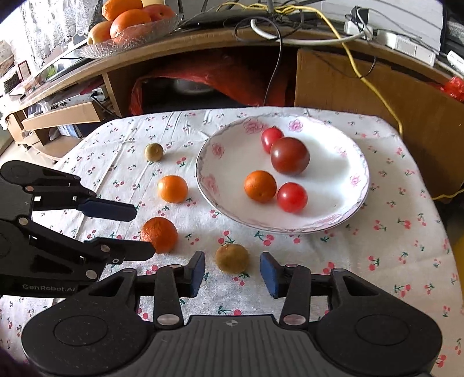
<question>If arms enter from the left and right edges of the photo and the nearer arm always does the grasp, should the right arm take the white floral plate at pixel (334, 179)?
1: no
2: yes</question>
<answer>2</answer>
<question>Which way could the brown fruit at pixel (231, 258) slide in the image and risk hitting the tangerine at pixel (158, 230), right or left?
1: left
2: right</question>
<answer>1</answer>
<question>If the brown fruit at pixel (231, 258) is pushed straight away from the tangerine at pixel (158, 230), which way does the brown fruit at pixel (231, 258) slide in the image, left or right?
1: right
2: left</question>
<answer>1</answer>
